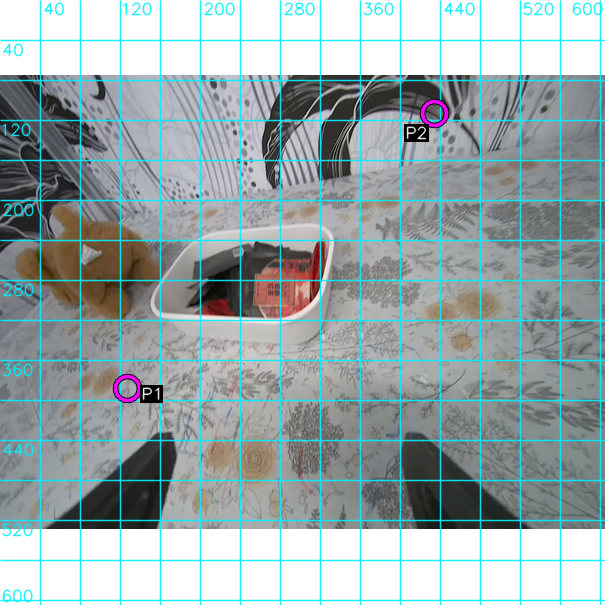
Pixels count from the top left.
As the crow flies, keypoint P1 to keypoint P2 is 658 mm.
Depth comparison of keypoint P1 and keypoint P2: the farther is keypoint P2.
